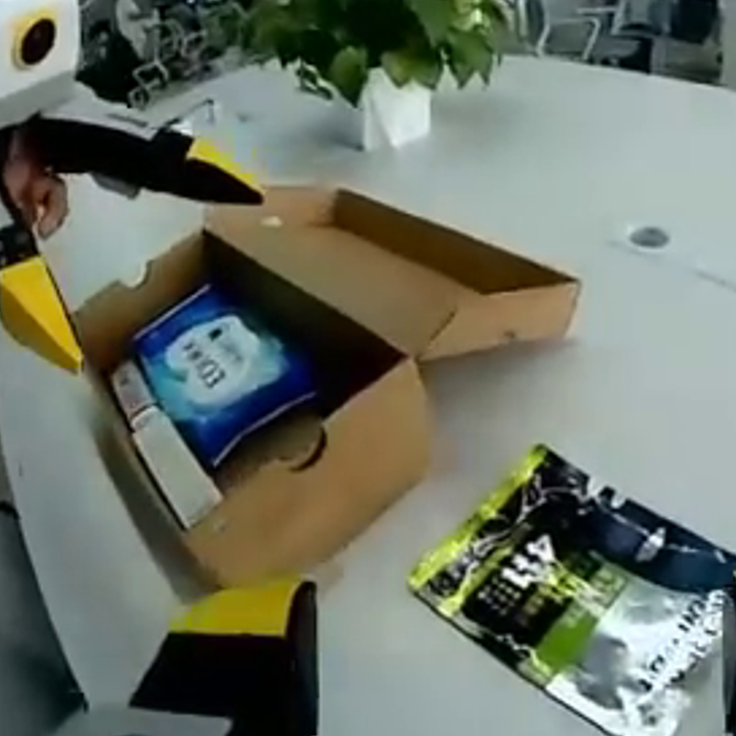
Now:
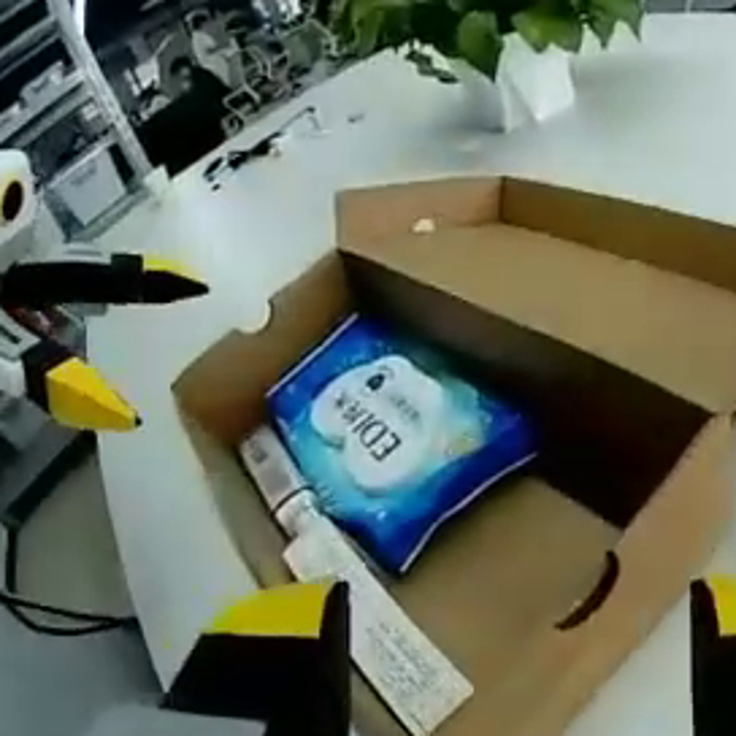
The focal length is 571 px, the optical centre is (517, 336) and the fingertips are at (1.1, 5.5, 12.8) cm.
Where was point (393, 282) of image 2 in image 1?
[237, 260]
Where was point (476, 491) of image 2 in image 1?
[272, 415]
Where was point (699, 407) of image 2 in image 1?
[398, 351]
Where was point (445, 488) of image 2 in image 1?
[249, 408]
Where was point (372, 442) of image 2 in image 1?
[206, 375]
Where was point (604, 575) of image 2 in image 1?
[318, 443]
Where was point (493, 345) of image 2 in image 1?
[295, 310]
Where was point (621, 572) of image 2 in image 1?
[326, 444]
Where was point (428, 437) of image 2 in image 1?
[244, 373]
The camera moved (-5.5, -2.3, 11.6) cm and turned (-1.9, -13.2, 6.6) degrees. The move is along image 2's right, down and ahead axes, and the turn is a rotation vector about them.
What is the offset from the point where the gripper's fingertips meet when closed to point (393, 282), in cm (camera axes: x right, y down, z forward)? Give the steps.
Match in image 1: (237, 260)
Lens distortion: too large to triangulate
Estimated depth ≈ 33.6 cm
Right of the camera = (x − centre x) × depth ÷ focal length = (393 − 517) × 33.6 ÷ 571 = -7.3 cm
Down from the camera = (y − centre y) × depth ÷ focal length = (282 − 336) × 33.6 ÷ 571 = -3.2 cm
From the fingertips = (right, down, depth) − fingertips = (-7.3, -3.2, 33.6) − (1.1, 5.5, 12.8) = (-8.4, -8.7, 20.8) cm
Would the fingertips close on that exact spot? no
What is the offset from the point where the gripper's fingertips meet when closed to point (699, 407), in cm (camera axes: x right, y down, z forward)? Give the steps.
Match in image 1: (398, 351)
Lens distortion: small
With the camera's turn undone = (398, 351) rotated by (1.9, 13.2, -6.6) degrees = (532, 338)
Disparity in x = 532 − 699 = -167 px
Pixels from centre = 532 − 517 = 15 px
Depth = (focal length × move right − pixels from centre × move ahead) ÷ disparity = (571 × (-5.5) − 15 × 11.6) ÷ (-167) = (-3140.5 − 174) ÷ (-167) = -3314.5 ÷ (-167) = 19.8 cm
Right of the camera ≈ 6.6 cm
Down from the camera ≈ 2.6 cm
From the fingertips = (right, down, depth) − fingertips = (6.6, 2.6, 19.8) − (1.1, 5.5, 12.8) = (5.5, -2.9, 7.0) cm
Would the fingertips close on that exact spot? no
